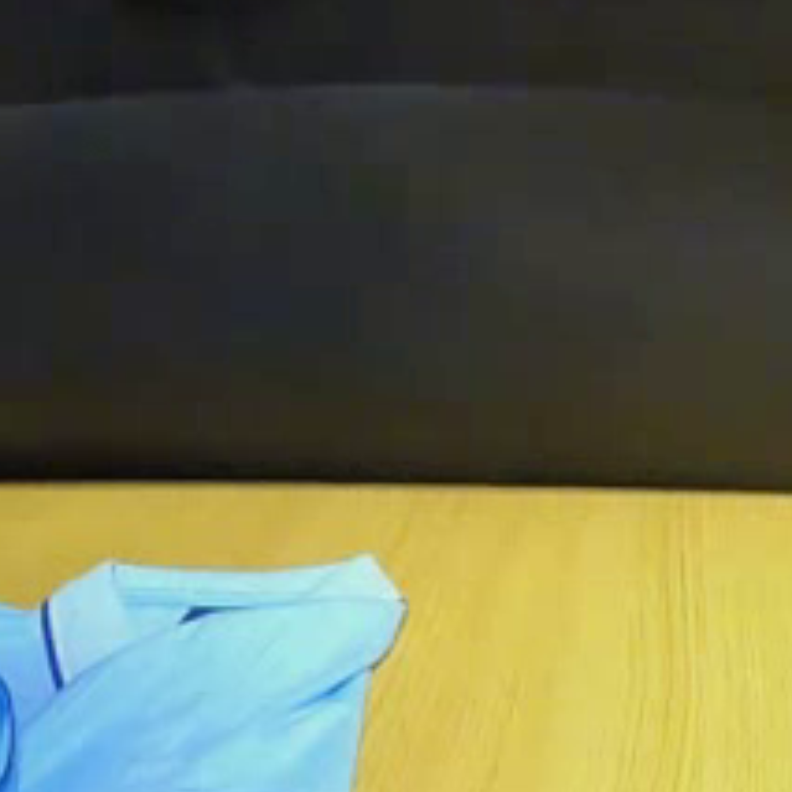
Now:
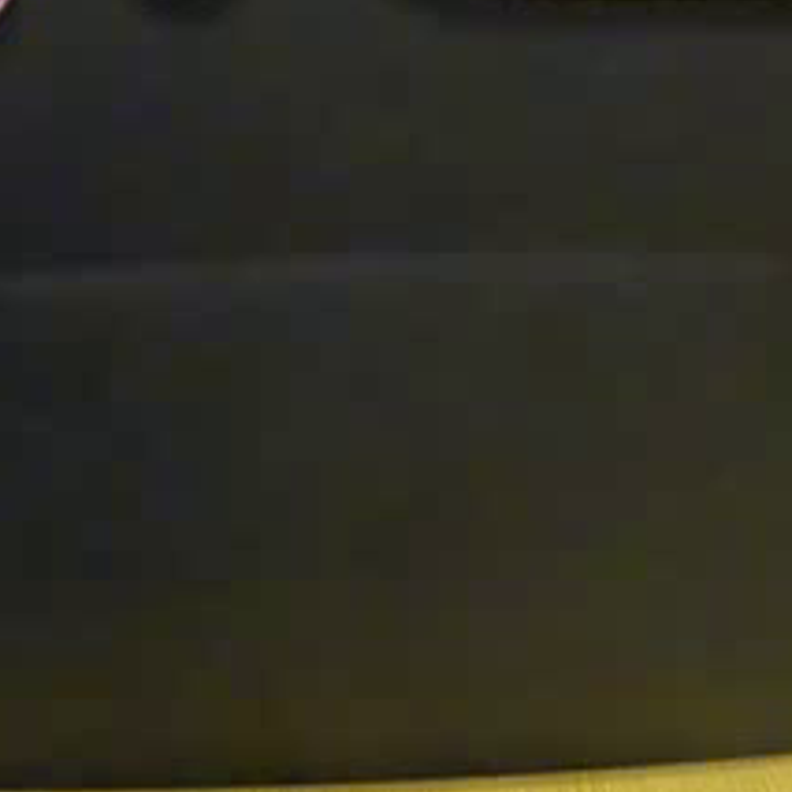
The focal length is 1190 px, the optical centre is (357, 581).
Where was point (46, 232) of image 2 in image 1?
[340, 85]
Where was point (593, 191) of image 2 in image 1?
[685, 76]
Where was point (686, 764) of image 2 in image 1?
[759, 496]
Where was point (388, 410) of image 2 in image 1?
[553, 211]
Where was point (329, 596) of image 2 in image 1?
[509, 339]
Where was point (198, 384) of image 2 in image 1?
[431, 187]
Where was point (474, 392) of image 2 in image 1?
[608, 202]
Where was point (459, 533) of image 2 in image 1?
[598, 299]
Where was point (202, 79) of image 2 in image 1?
out of view
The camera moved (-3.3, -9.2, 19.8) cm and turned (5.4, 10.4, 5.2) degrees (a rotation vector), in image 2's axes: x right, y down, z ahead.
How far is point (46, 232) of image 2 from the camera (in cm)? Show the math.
Match in image 1: (340, 85)
Lens distortion: too large to triangulate
Depth by eye ≈ 32.8 cm
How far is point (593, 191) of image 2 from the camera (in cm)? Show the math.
Match in image 1: (685, 76)
Lens distortion: too large to triangulate
Depth by eye ≈ 32.3 cm
